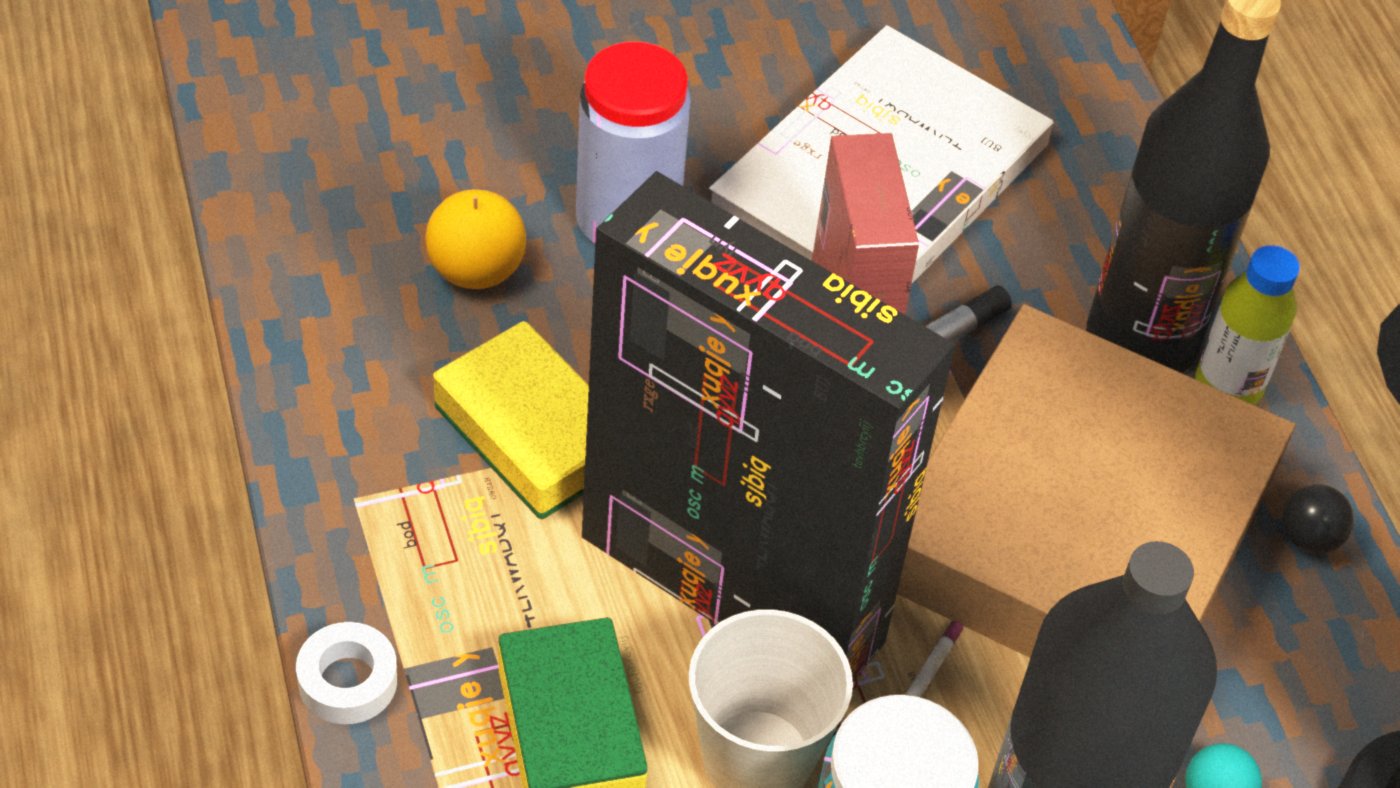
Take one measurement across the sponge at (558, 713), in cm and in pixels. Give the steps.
Actual size: about 6.9 cm
Edges: (510, 723), (630, 699)
Size in the image = sqrt((630 - 510)^2 + (723 - 699)^2) = 122 px
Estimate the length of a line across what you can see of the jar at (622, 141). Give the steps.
Actual size: about 6.9 cm
Edges: (578, 140), (686, 144)
Size in the image = sqrt((686 - 578)^2 + (144 - 140)^2) = 108 px
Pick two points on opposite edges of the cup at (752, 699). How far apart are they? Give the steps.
Actual size: about 8.9 cm
Edges: (692, 699), (850, 699)
Size in the image = 850 - 692 = 158 px
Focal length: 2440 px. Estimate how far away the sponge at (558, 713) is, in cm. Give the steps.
Depth = focal length * actual size / size in the image = 2440 * 6.9 / 122 = 138.0 cm
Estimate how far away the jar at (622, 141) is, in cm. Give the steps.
Depth = focal length * actual size / size in the image = 2440 * 6.9 / 108 = 155.9 cm
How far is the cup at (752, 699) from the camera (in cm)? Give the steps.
Depth = focal length * actual size / size in the image = 2440 * 8.9 / 158 = 137.4 cm
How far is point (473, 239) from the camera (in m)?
1.554
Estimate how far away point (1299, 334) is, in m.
2.473
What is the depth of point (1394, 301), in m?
2.509
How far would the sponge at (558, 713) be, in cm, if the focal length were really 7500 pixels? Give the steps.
Depth = focal length * actual size / size in the image = 7500 * 6.9 / 122 = 424.2 cm
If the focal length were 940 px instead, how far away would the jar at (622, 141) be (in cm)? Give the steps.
Depth = focal length * actual size / size in the image = 940 * 6.9 / 108 = 60.1 cm
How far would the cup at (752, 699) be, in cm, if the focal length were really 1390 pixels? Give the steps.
Depth = focal length * actual size / size in the image = 1390 * 8.9 / 158 = 78.3 cm
